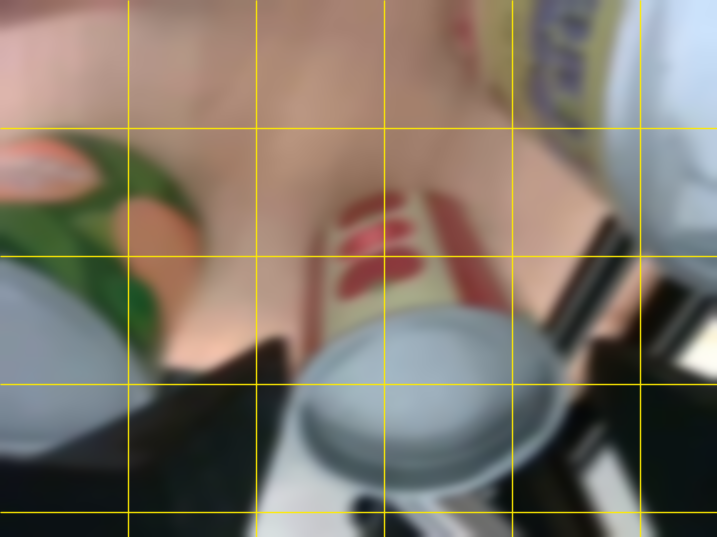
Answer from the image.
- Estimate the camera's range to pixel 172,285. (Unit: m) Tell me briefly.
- Measured from the camera, pixel 172,285 is 0.121 meters away.
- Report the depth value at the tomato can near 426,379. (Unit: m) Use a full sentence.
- The distance from the camera to the tomato can near 426,379 is 0.112 meters.
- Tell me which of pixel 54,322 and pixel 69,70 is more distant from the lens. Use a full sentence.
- Checking pixel 54,322 against pixel 69,70, the farther from the camera turns out to be pixel 69,70.
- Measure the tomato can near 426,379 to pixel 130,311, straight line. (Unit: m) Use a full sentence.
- From the tomato can near 426,379 to pixel 130,311 it is 0.064 meters.
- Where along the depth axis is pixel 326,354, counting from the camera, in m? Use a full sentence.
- From the look of it, pixel 326,354 is 0.096 meters from the camera.
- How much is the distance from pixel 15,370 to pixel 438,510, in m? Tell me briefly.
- From pixel 15,370 to pixel 438,510 it is 0.157 meters.
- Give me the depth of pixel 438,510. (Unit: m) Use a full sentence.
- From the viewpoint of this photo, pixel 438,510 is 0.192 meters away.
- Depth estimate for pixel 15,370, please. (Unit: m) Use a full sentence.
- Seen from the camera, pixel 15,370 lies at a depth of 0.097 meters.
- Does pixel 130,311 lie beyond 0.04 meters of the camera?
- yep
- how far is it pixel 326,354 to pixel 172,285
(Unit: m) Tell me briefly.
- The straight-line distance between pixel 326,354 and pixel 172,285 is 0.047 meters.
